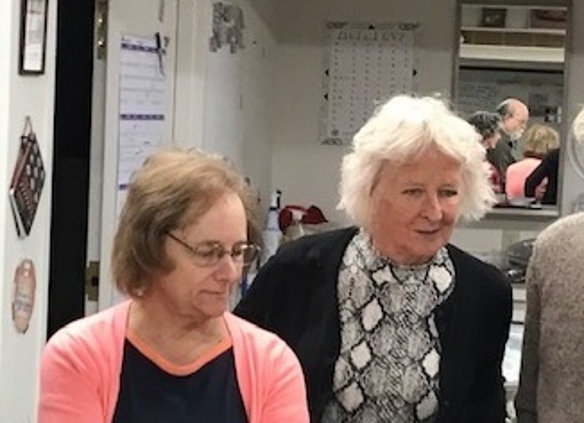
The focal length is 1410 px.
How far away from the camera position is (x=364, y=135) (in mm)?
2266

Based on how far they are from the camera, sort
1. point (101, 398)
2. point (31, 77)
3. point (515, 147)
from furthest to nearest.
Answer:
point (515, 147), point (31, 77), point (101, 398)

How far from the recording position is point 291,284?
2.23 meters

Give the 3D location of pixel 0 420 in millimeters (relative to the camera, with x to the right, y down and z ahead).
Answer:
(-657, 471, 3143)

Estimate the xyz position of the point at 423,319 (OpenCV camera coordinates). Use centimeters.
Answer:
(20, 17, 219)

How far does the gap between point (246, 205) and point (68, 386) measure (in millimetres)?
369

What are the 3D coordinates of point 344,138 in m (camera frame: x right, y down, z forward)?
(0.21, -0.28, 5.58)

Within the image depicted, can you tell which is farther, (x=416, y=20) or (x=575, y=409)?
(x=416, y=20)

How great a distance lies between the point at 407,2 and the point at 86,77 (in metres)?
1.78

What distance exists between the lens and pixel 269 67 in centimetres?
556

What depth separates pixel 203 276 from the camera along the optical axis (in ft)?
6.45

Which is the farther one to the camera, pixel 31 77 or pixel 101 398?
pixel 31 77

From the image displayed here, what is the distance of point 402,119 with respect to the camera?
2.24 m

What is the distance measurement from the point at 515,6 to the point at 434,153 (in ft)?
11.0

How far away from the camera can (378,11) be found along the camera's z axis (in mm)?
5521

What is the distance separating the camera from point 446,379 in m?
2.17

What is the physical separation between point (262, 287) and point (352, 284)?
15cm

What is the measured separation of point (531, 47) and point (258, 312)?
339 centimetres

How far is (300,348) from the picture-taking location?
219cm

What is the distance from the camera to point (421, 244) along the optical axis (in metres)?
2.19

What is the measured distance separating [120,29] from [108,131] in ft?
0.98

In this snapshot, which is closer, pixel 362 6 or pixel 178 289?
pixel 178 289

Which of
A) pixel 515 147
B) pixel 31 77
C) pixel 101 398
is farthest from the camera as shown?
pixel 515 147
